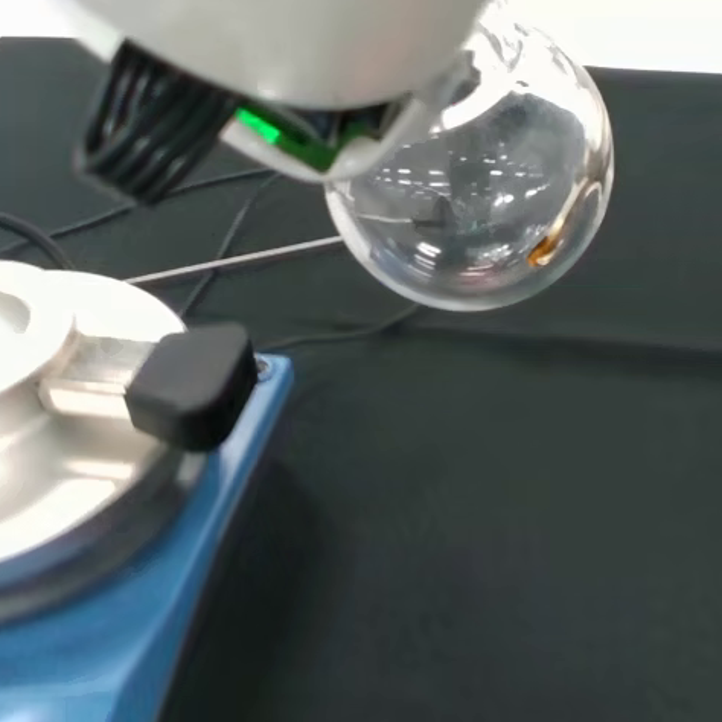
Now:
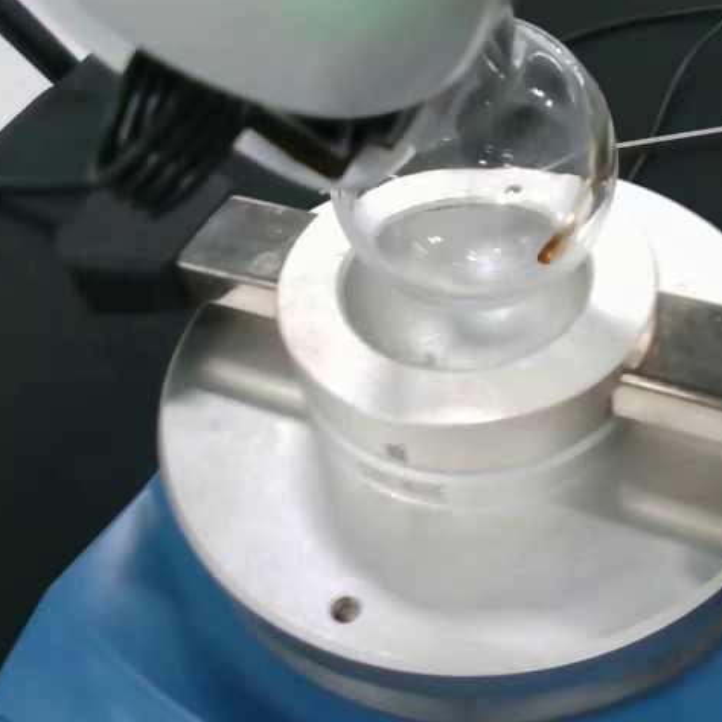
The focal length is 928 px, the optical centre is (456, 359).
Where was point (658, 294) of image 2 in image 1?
[73, 332]
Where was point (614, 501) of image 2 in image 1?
[51, 463]
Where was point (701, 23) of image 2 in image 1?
[266, 180]
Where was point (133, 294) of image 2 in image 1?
out of view
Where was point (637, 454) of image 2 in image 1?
[70, 435]
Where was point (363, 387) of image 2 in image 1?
out of view
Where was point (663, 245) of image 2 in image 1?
[118, 314]
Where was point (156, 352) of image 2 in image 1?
out of view
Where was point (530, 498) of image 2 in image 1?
out of view
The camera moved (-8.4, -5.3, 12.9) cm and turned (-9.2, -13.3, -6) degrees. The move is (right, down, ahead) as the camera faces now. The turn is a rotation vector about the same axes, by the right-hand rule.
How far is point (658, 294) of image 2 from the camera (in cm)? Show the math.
Same point in image 1: (73, 332)
Lens distortion: small
With the camera's turn undone = (73, 332) rotated by (9.2, 13.3, 6) degrees = (314, 160)
Disparity in x = 314 - 658 = -344 px
Pixels from centre = 314 - 456 = -142 px
Depth = (focal length * move right - pixels from centre * move ahead) / disparity = (928 * (-8.4) - (-142) * 12.9) / (-344) = (-7795.2 - (-1831.8)) / (-344) = -5963.4 / (-344) = 17.3 cm
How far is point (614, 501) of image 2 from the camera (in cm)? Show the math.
Same point in image 1: (51, 463)
Lens distortion: small
With the camera's turn undone = (51, 463) rotated by (9.2, 13.3, 6) degrees = (288, 282)
Disparity in x = 288 - 614 = -326 px
Pixels from centre = 288 - 456 = -168 px
Depth = (focal length * move right - pixels from centre * move ahead) / disparity = (928 * (-8.4) - (-168) * 12.9) / (-326) = (-7795.2 - (-2167.2)) / (-326) = -5628 / (-326) = 17.3 cm
